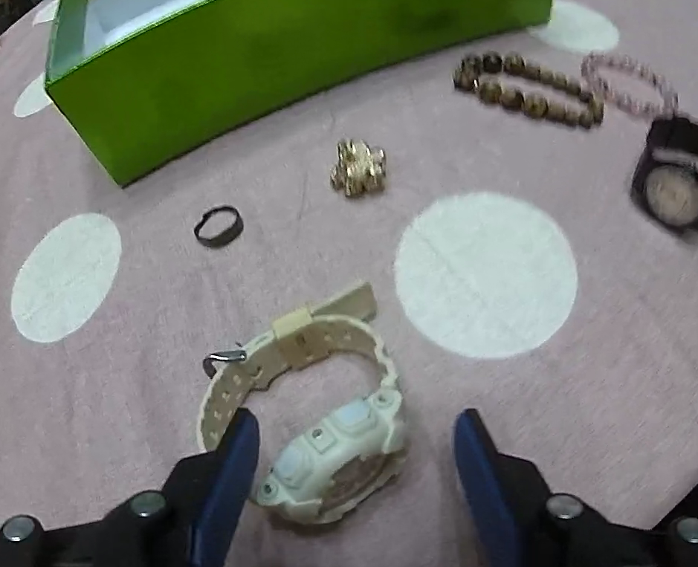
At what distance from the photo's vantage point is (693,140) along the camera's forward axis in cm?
17.5

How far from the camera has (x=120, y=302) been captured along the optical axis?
17.9cm

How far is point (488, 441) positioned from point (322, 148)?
0.149 meters

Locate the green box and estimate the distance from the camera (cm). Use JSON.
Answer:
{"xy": [295, 53], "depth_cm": 19.4}

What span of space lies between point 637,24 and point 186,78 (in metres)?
0.296

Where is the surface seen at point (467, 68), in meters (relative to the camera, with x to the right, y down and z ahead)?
(0.060, -0.110, 0.209)

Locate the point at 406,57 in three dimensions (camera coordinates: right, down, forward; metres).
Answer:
(0.031, -0.122, 0.224)

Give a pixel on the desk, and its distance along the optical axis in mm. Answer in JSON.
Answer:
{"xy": [615, 291], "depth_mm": 155}

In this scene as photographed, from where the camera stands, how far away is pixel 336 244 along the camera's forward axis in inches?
7.02

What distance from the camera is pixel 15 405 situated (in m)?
0.162

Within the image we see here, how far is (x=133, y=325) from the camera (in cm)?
17.3

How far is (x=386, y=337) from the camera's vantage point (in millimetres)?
159

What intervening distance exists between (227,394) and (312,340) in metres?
0.033

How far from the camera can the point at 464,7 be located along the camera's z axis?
0.676 feet

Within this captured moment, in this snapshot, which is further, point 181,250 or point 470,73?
point 470,73

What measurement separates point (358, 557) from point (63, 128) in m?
0.297

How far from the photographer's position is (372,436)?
0.110 meters

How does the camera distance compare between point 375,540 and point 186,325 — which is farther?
point 186,325
